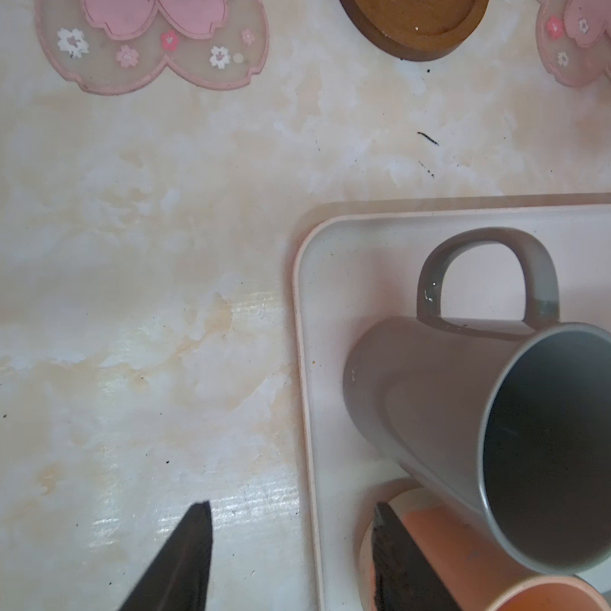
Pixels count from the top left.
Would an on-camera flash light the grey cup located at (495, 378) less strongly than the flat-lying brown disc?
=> no
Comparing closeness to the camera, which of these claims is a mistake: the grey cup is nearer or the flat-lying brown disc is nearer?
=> the flat-lying brown disc is nearer
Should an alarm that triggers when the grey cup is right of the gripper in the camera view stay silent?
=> no
